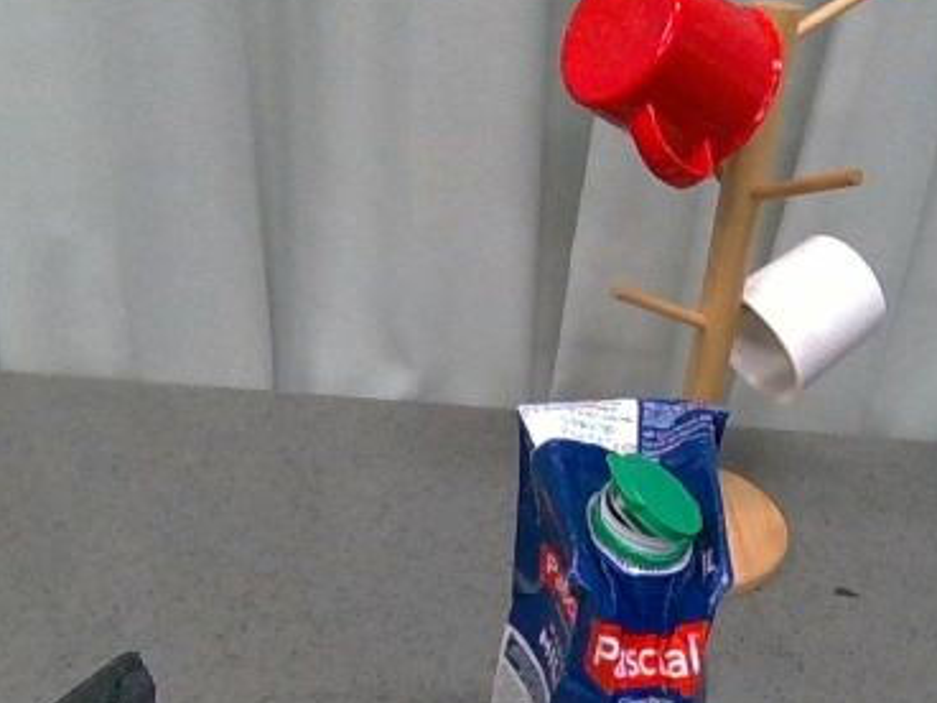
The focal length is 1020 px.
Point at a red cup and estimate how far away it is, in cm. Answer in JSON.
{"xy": [673, 59], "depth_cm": 40.5}
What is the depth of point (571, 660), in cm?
29.3
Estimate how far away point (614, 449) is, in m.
0.303
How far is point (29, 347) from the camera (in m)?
0.729
